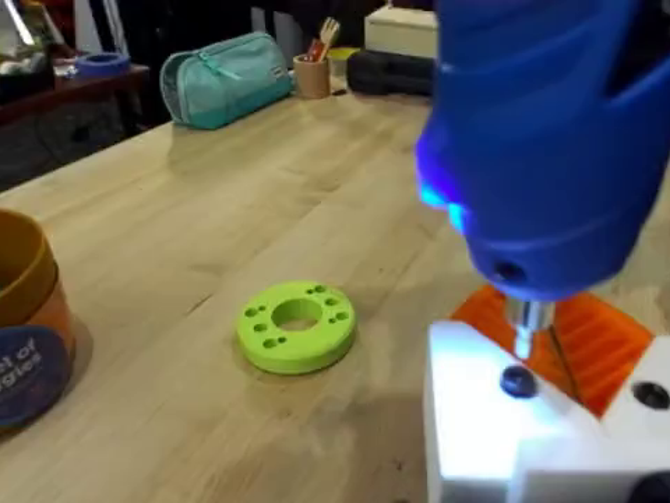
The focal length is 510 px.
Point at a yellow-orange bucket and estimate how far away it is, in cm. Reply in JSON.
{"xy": [6, 336], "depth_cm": 28.7}
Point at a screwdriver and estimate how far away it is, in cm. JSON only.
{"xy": [550, 127], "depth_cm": 9.3}
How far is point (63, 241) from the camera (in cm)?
49.3
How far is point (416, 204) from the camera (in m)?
0.58
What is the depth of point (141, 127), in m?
2.60
